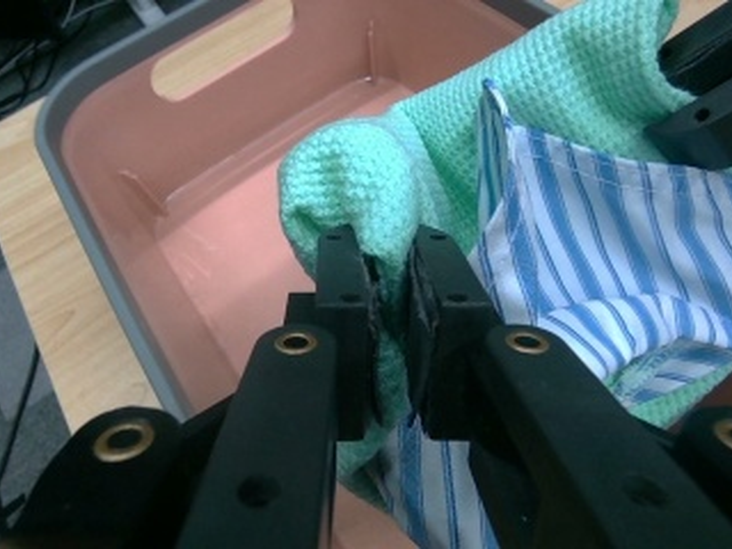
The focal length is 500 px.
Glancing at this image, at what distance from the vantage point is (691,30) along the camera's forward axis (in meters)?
0.119

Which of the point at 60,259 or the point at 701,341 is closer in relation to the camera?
the point at 701,341

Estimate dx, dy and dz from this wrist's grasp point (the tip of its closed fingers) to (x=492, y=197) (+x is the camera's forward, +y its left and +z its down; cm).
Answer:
(0.3, -2.4, -2.0)

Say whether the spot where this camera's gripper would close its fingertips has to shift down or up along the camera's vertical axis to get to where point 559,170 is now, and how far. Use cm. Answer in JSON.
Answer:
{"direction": "up", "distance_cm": 2.5}

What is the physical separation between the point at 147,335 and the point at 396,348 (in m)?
0.092

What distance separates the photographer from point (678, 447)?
6.1cm

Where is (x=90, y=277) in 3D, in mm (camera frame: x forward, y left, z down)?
(270, 154, 2)

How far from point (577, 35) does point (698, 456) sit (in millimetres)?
96

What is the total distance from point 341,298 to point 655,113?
89mm

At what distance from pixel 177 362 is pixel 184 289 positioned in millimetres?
101

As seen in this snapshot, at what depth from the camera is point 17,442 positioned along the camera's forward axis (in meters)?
0.926

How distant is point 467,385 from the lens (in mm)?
80

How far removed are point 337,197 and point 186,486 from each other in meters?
0.059

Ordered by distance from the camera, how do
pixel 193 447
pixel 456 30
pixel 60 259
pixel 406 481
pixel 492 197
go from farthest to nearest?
pixel 60 259 > pixel 456 30 > pixel 492 197 > pixel 406 481 > pixel 193 447

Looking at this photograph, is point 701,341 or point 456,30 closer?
point 701,341

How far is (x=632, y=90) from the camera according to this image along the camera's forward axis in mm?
114

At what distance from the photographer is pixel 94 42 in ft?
4.926

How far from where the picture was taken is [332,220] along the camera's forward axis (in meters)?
0.102

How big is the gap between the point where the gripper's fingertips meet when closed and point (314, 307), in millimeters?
35

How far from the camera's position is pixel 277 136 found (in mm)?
295

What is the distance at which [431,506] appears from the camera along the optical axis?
0.092m

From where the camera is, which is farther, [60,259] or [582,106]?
[60,259]

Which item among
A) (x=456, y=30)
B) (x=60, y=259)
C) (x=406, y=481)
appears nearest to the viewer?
(x=406, y=481)

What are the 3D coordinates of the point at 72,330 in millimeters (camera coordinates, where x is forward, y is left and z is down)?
(257, 157, 30)

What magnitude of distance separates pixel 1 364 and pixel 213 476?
48.15 inches

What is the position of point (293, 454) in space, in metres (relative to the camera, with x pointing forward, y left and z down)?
(0.055, 0.008, 0.020)

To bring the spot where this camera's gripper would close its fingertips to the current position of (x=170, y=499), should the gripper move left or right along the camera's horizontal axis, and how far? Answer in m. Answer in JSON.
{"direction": "left", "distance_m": 0.028}
